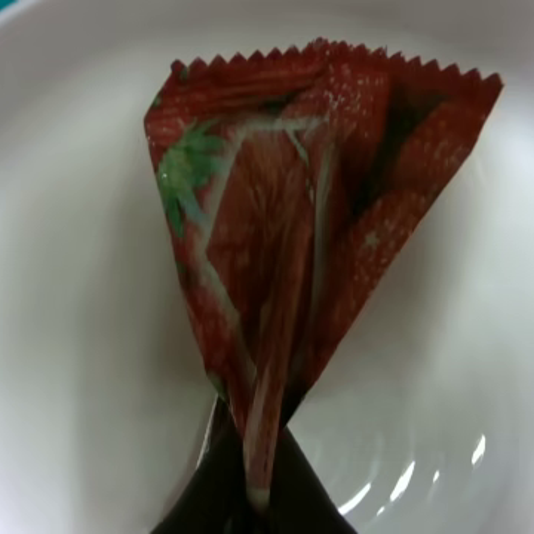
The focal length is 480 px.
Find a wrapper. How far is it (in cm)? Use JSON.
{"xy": [312, 140], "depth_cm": 8.0}
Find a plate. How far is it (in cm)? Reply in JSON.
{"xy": [513, 413], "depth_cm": 9.6}
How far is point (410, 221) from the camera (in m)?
0.09
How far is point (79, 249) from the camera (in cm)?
10.0
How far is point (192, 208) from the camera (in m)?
0.09
